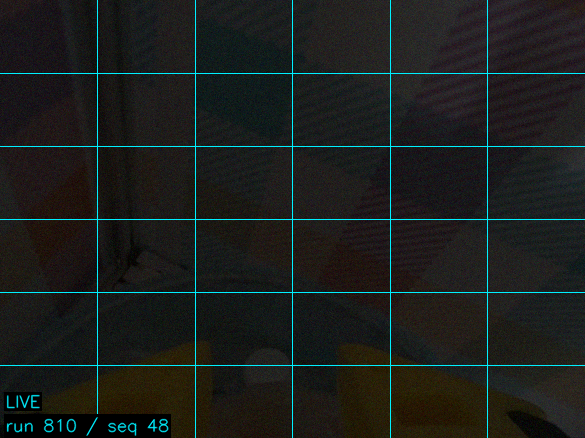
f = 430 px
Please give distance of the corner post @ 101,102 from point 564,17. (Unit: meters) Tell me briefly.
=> ~0.363 meters
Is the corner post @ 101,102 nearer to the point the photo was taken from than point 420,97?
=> no
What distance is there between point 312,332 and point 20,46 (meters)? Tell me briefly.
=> About 0.284 meters, straight-line.
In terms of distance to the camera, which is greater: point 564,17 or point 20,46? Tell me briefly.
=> Probably point 20,46.
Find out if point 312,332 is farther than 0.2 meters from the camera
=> yes
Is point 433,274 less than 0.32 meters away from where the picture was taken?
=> no
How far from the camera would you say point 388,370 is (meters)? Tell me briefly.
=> Depth: 0.079 meters.
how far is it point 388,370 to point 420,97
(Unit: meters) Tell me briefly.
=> Straight line: 0.269 meters.
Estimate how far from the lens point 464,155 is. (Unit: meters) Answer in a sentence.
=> Point 464,155 sits about 0.331 meters away.
